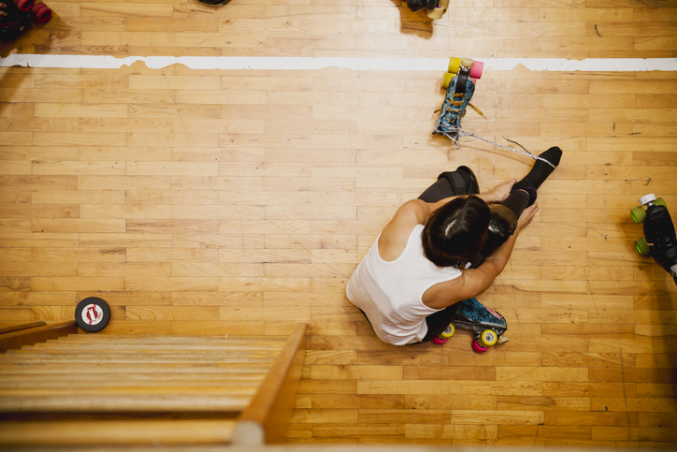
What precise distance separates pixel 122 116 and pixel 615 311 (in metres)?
3.51

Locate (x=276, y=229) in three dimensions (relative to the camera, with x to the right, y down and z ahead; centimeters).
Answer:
(-41, 2, 228)

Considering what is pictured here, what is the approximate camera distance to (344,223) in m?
2.27

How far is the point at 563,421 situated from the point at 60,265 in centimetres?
345

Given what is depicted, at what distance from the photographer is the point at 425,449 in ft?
2.71

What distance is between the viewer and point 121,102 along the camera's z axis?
90.8 inches

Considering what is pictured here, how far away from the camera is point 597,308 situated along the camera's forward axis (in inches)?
89.1

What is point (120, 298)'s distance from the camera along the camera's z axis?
7.48 ft

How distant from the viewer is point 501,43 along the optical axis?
2.29 metres

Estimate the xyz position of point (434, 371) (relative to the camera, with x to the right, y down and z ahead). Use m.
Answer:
(0.62, 0.94, 2.24)

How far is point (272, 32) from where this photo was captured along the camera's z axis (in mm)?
2285

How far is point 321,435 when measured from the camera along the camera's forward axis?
2.19m

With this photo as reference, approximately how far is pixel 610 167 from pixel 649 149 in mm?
296

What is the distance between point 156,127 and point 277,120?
81 centimetres

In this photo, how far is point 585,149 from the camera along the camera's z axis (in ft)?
7.52

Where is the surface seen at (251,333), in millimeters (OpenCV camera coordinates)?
(-573, 705, 2256)

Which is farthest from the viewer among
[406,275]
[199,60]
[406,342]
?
[199,60]

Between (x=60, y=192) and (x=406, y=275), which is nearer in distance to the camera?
(x=406, y=275)

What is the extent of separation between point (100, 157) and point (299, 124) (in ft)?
4.43

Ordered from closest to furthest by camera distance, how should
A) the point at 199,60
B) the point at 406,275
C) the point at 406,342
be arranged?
the point at 406,275 → the point at 406,342 → the point at 199,60

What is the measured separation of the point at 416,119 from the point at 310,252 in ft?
3.70

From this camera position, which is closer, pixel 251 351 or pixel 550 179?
pixel 251 351

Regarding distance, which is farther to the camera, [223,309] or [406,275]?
[223,309]
